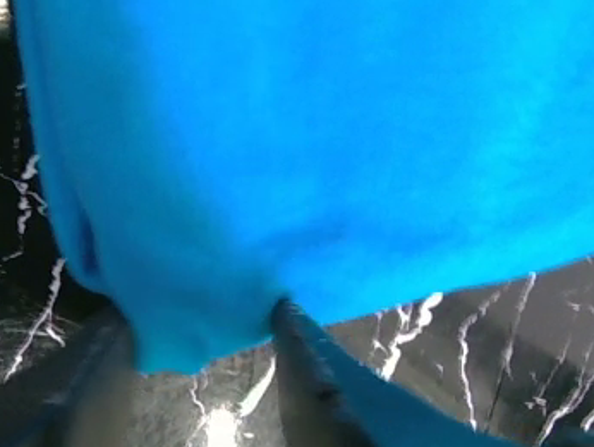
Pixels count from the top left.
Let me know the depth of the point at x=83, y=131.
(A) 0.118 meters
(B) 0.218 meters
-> A
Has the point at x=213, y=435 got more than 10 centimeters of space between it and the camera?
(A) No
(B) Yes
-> B
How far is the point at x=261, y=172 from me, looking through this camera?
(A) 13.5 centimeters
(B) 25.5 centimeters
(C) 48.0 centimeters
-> A
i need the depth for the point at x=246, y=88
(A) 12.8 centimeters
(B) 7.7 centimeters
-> A
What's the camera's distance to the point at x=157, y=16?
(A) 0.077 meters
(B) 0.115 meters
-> B
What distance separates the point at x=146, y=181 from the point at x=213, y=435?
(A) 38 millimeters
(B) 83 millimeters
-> B
